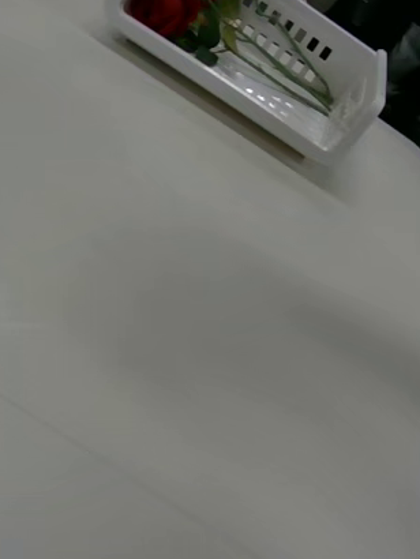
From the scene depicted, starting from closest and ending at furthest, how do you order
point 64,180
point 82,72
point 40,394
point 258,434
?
1. point 40,394
2. point 258,434
3. point 64,180
4. point 82,72

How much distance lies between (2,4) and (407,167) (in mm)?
666

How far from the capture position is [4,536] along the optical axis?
276 mm

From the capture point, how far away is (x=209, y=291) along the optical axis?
1.558 ft

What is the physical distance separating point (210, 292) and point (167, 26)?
1.342ft

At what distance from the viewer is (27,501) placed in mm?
293

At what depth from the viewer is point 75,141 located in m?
0.517

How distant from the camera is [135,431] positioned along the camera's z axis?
0.352 metres

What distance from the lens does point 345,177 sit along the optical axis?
0.767 m

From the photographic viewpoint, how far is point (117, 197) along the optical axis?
0.494 m

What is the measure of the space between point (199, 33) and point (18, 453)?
0.627m

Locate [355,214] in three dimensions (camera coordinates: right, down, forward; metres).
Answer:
(0.190, -0.085, 0.706)

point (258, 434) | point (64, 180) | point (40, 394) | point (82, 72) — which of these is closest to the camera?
point (40, 394)

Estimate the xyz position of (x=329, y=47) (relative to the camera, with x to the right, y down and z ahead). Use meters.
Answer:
(0.190, -0.372, 0.853)

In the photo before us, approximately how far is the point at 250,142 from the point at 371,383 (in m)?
0.348

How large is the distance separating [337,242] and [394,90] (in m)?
0.725

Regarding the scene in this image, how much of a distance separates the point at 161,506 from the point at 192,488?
0.087 feet

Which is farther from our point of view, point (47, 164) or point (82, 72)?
point (82, 72)

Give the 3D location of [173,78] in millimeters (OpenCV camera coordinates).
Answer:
(-48, -266, 703)

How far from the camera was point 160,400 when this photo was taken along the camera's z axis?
37.8cm

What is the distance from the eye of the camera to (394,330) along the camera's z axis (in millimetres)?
580

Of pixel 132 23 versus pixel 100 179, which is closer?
pixel 100 179

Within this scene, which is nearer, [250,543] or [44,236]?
[250,543]
